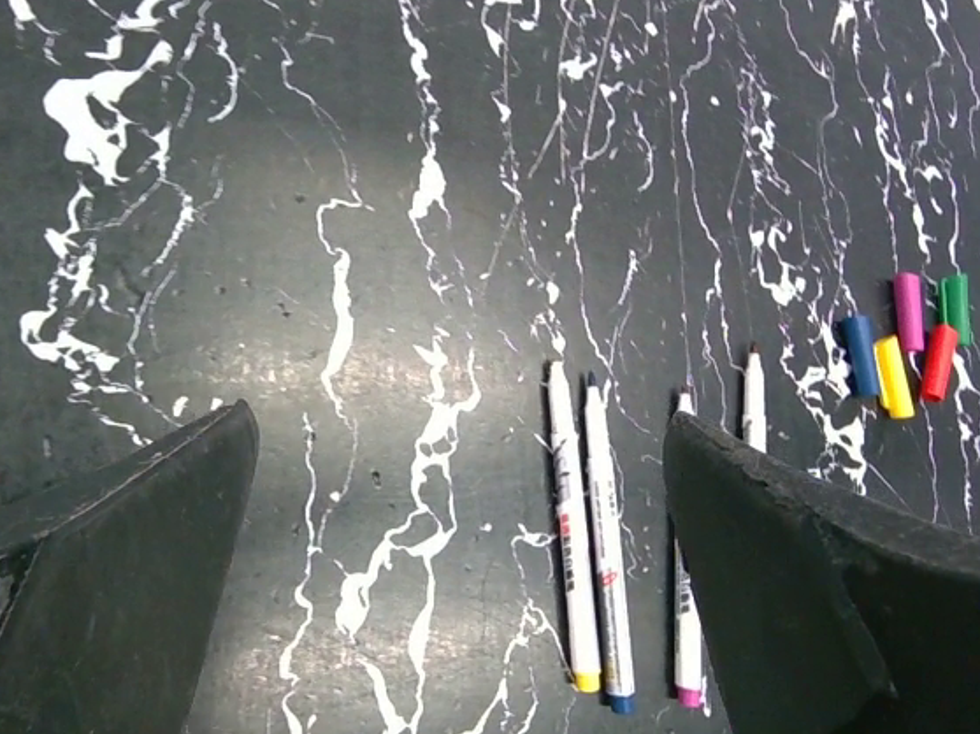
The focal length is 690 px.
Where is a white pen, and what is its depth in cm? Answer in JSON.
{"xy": [603, 480], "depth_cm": 28.0}
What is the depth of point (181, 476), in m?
0.11
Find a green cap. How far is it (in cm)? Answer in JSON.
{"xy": [954, 287], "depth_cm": 38.4}
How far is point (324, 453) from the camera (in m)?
0.25
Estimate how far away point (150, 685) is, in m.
0.10
